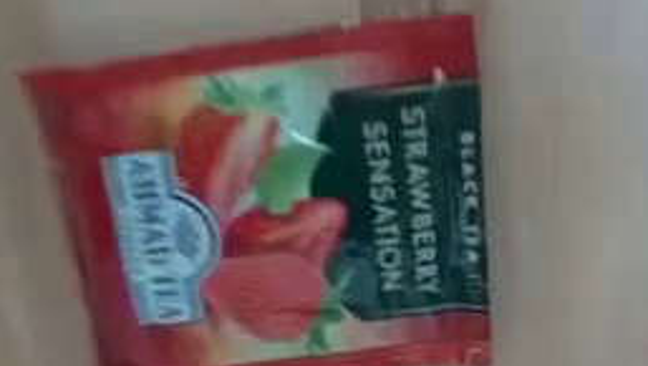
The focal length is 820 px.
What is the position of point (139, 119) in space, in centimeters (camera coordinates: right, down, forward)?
(-3.2, -1.1, 14.7)

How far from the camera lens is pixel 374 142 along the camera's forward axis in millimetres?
146

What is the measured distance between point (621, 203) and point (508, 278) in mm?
25

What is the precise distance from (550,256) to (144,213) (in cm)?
7.6

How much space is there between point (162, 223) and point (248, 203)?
0.016 metres

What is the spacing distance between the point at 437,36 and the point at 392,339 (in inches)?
2.21

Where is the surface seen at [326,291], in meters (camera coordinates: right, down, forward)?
(0.001, 0.021, 0.153)

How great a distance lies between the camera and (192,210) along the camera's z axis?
5.89 inches

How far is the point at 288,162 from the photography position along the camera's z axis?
0.148 metres

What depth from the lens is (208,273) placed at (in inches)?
5.98

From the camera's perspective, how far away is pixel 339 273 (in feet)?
0.498

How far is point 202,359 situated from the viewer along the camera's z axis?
0.156 m

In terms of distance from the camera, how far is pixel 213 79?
5.77 inches

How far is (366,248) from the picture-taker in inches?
5.92

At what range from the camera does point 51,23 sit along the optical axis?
0.147 meters

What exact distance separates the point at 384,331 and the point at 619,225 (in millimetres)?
48

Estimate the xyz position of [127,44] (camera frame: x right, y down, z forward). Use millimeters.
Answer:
(-35, -24, 148)

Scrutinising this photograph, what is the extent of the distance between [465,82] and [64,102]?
70 millimetres
